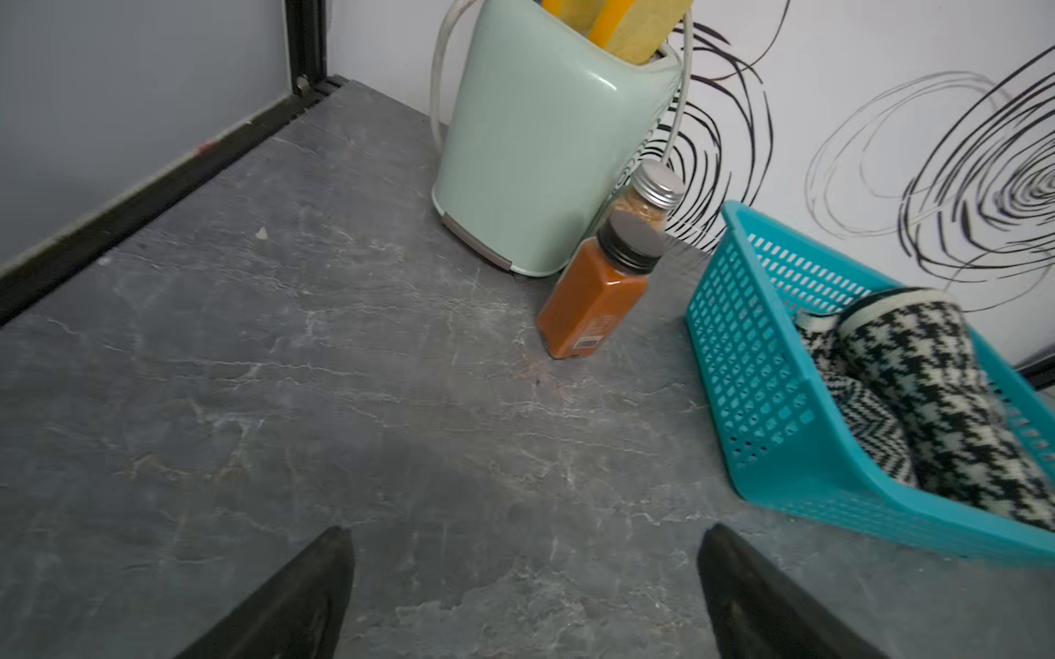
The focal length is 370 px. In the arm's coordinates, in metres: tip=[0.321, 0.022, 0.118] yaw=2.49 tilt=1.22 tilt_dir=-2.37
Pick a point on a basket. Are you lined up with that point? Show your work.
Basket: at (800, 468)
Spot straight below the gripper: (436, 602)
Gap right in the picture ≈ 0.198 m
Gap up in the picture ≈ 0.065 m
Picture right, in the arm's axes = (cos(yaw), sin(yaw)) = (cos(2.49), sin(2.49)) = (-0.795, 0.606)
Picture up, in the arm's axes = (-sin(yaw), cos(yaw)) = (-0.606, -0.795)
Move = gap right × picture right + gap up × picture up = 0.198 × (-0.795, 0.606) + 0.065 × (-0.606, -0.795) = (-0.197, 0.068) m
Target = tip + move = (0.321, 0.022) + (-0.197, 0.068) = (0.124, 0.090) m
Length of the move = √((-0.197)² + 0.068²) = 0.208 m
Lined up (within 0.02 m)? 0.208 ≥ 0.02, so no
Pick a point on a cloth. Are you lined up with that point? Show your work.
Cloth: at (906, 346)
Spot straight below the gripper: (436, 602)
Gap right in the picture ≈ 0.395 m
Gap up in the picture ≈ 0.196 m
Picture right, in the arm's axes = (cos(yaw), sin(yaw)) = (cos(2.49), sin(2.49)) = (-0.795, 0.606)
Picture up, in the arm's axes = (-sin(yaw), cos(yaw)) = (-0.606, -0.795)
Move = gap right × picture right + gap up × picture up = 0.395 × (-0.795, 0.606) + 0.196 × (-0.606, -0.795) = (-0.433, 0.084) m
Target = tip + move = (0.321, 0.022) + (-0.433, 0.084) = (-0.112, 0.106) m
Length of the move = √((-0.433)² + 0.084²) = 0.441 m
Lined up (within 0.02 m)? 0.441 ≥ 0.02, so no
